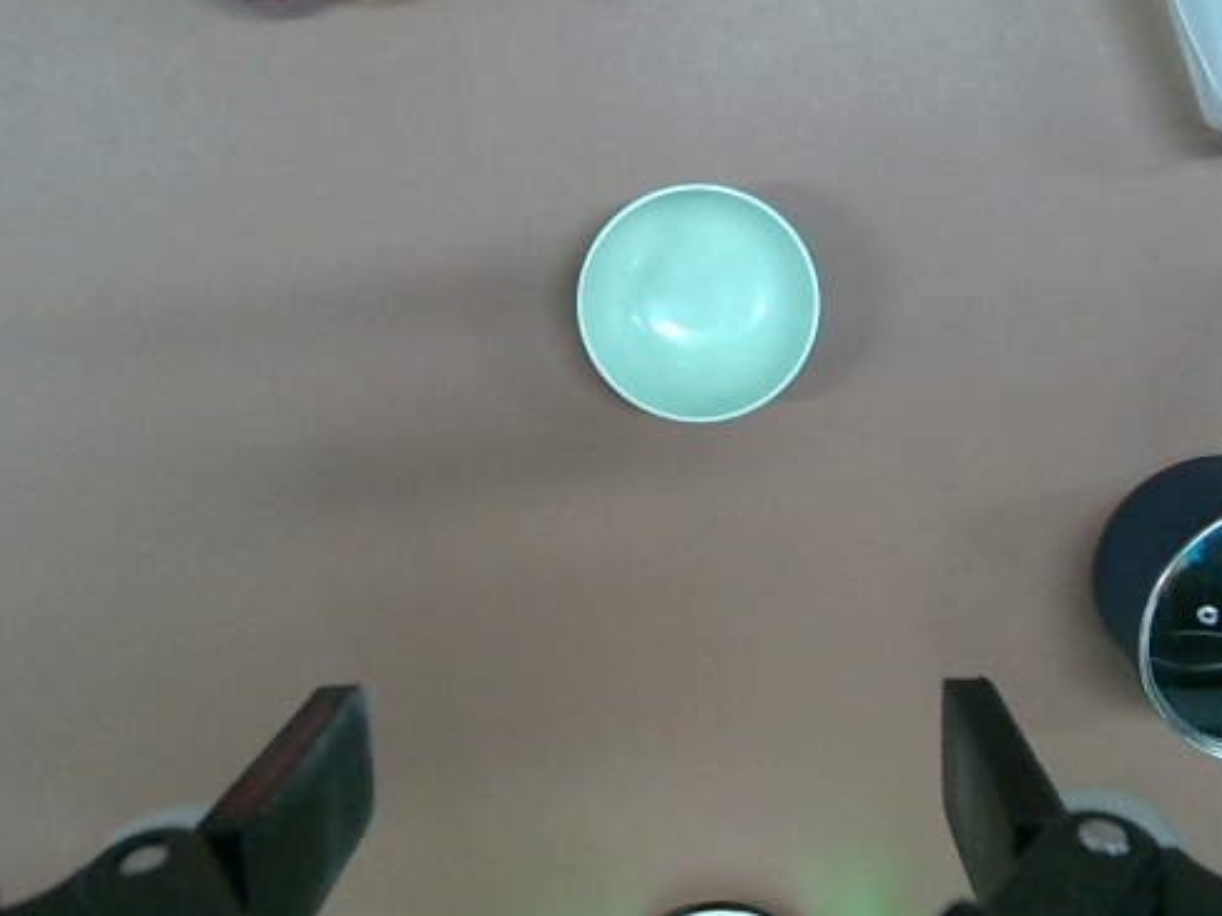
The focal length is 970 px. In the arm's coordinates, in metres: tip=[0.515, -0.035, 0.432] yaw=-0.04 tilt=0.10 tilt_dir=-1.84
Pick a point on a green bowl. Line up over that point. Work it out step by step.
Green bowl: pixel (698, 284)
Going straight down, the gripper lands at: (715, 285)
Error right in the image ≈ -0.010 m
Error up in the image ≈ 0.002 m
Image right, in the arm's axes = (cos(yaw), sin(yaw)) = (cos(-0.04), sin(-0.04)) = (0.999, -0.040)
Image up, in the arm's axes = (-sin(yaw), cos(yaw)) = (0.040, 0.999)
Move = error right × image right + error up × image up = -0.010 × (0.999, -0.040) + 0.002 × (0.040, 0.999) = (-0.010, 0.002) m
Target = tip + move = (0.515, -0.035) + (-0.010, 0.002) = (0.505, -0.033) m
Distance to move = √((-0.010)² + 0.002²) = 0.010 m
Lined up before moving (within 0.02 m)? 0.010 < 0.02, so yes
